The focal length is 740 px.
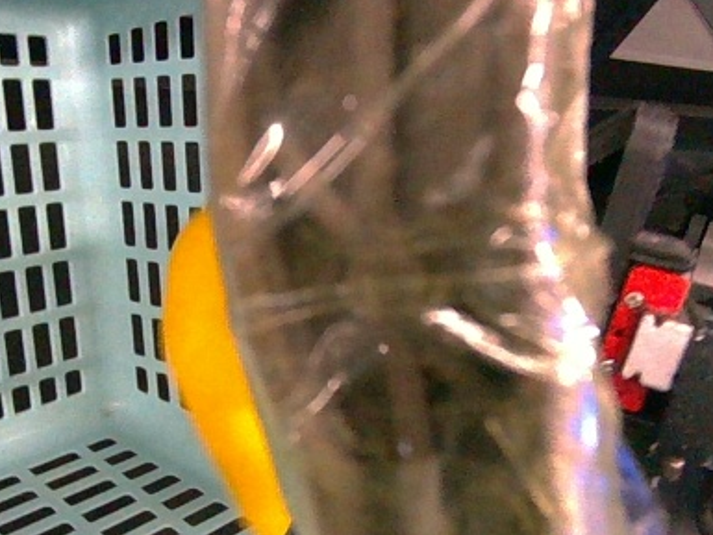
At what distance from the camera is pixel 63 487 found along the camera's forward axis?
319 mm

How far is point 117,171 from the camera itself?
34.1 centimetres

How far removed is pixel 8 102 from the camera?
0.316 meters

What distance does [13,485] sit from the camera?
12.43 inches

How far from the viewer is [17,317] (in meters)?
0.337

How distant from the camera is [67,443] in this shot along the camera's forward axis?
0.354 metres

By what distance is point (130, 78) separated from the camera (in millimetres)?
321

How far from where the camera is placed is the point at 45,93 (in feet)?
1.078
